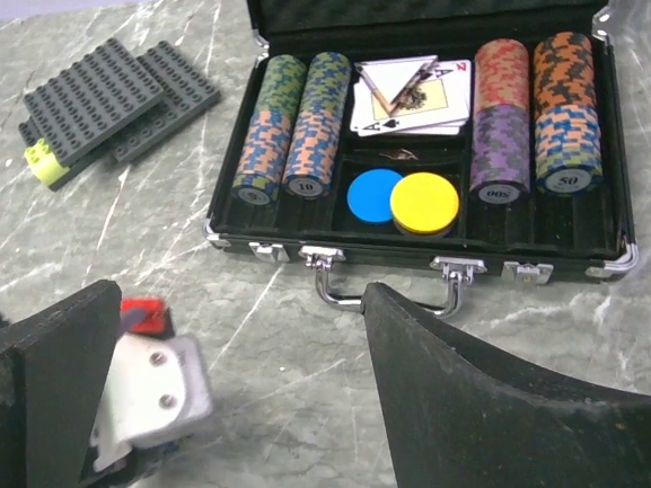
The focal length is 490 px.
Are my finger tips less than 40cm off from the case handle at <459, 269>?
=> yep
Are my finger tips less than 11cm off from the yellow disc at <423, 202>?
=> nope
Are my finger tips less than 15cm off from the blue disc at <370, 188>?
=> nope
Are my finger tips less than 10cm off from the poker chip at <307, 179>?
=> nope
